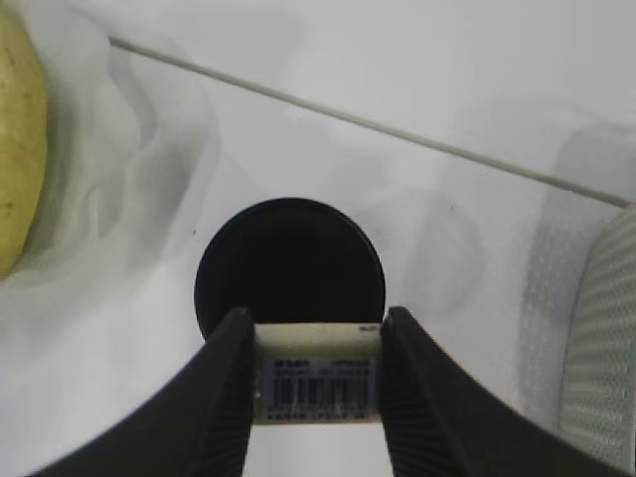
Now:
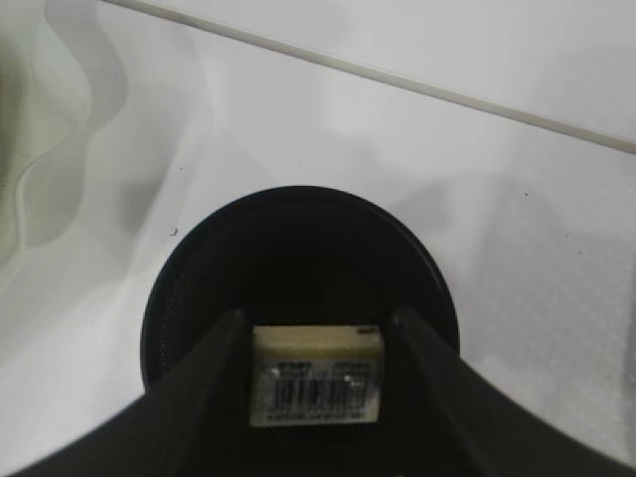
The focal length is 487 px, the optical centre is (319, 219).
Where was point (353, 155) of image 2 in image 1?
[327, 176]
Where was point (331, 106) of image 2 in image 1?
[311, 139]
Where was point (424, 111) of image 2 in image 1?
[379, 144]
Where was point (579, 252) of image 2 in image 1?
[487, 248]
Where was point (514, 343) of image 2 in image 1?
[439, 311]
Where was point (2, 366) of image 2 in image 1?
[65, 329]
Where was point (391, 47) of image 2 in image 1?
[355, 96]
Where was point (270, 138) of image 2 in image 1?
[265, 162]
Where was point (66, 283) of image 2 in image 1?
[113, 268]
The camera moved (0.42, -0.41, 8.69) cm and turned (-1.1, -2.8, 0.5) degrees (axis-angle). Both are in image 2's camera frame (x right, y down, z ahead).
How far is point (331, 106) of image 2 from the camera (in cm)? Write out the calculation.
In image 1: (311, 139)
Lens distortion: small
With the camera's turn undone = (311, 139) rotated by (1.1, 2.8, -0.5) degrees = (334, 129)
Parallax in y = 129 - 106 = 23 px
Pixels from centre = 129 - 219 = -90 px
Depth = (focal length * move down - pixels from centre * move ahead) / parallax = (487 * (-0.41) - (-90) * 8.69) / 23 = (-199.67 - (-782.1)) / 23 = 582.43 / 23 = 25.3 cm
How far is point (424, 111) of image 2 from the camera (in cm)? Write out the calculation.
In image 1: (379, 144)
Lens distortion: small
With the camera's turn undone = (379, 144) rotated by (1.1, 2.8, -0.5) degrees = (403, 133)
Parallax in y = 133 - 111 = 22 px
Pixels from centre = 133 - 219 = -86 px
Depth = (focal length * move down - pixels from centre * move ahead) / parallax = (487 * (-0.41) - (-86) * 8.69) / 22 = (-199.67 - (-747.34)) / 22 = 547.67 / 22 = 24.9 cm
